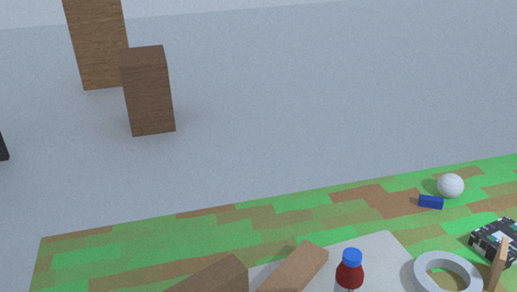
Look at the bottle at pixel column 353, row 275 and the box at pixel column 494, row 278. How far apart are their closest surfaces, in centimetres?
24.2

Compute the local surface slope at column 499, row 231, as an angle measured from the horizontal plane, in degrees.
0

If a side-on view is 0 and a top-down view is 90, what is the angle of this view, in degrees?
32

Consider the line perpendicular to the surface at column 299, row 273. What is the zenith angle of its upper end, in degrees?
0

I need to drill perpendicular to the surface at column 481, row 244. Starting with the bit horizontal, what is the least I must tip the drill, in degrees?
0

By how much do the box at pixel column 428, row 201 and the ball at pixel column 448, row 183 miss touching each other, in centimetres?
1.7

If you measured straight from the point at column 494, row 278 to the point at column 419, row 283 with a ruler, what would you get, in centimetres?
13.0

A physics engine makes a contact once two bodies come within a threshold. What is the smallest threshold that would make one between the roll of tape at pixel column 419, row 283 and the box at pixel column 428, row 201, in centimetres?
15.8

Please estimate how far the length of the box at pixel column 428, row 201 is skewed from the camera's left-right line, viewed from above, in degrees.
16

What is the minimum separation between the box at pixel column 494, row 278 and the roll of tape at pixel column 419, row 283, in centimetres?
1.5

